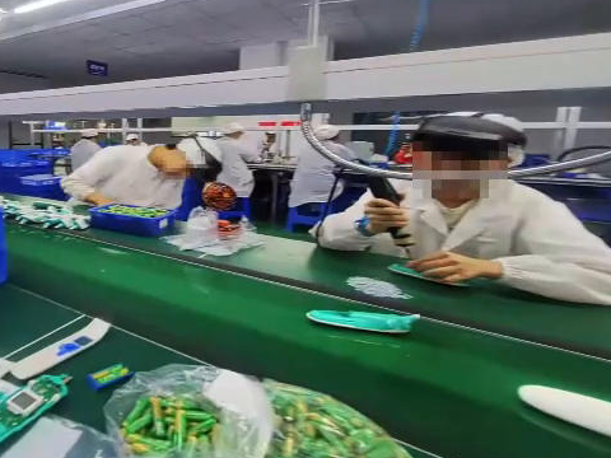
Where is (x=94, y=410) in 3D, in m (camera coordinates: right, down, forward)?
(-0.224, 0.274, 0.437)

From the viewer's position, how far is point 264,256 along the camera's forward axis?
1.139 m

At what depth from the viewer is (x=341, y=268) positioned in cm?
123.5

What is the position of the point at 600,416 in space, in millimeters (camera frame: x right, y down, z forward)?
(263, 242, 632)

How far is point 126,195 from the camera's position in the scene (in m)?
1.560

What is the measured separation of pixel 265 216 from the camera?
484.3cm

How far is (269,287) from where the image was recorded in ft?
2.832

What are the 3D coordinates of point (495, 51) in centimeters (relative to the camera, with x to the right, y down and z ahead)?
(16.5, -22.2, 44.9)

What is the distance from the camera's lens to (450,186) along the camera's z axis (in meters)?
1.136

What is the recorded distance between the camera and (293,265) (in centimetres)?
116.2

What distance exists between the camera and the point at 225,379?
42.4cm

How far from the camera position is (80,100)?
1057 mm
